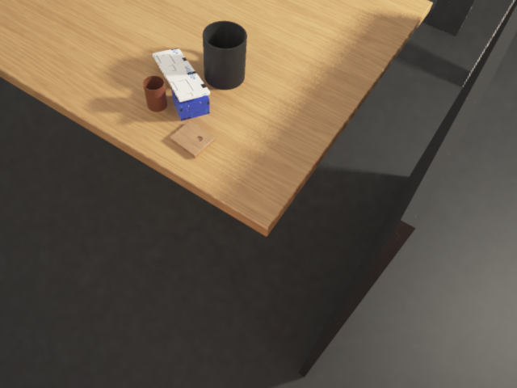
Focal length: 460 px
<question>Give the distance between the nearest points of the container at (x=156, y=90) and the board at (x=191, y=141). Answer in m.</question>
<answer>0.064 meters</answer>
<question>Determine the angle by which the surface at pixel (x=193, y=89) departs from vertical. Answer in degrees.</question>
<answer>74°</answer>
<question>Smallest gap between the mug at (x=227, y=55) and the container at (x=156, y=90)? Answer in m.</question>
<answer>0.098 meters</answer>
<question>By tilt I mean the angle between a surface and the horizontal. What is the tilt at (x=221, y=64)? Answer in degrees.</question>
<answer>90°</answer>
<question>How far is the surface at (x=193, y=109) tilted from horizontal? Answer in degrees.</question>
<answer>90°</answer>
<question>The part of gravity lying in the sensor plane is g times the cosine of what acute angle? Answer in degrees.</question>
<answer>57°</answer>
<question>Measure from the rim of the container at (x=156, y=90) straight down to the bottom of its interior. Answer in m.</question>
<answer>0.057 meters</answer>
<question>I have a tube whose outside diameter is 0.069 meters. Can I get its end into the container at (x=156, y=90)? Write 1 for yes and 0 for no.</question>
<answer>0</answer>
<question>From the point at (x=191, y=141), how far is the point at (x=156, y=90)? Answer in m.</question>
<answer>0.117 meters</answer>
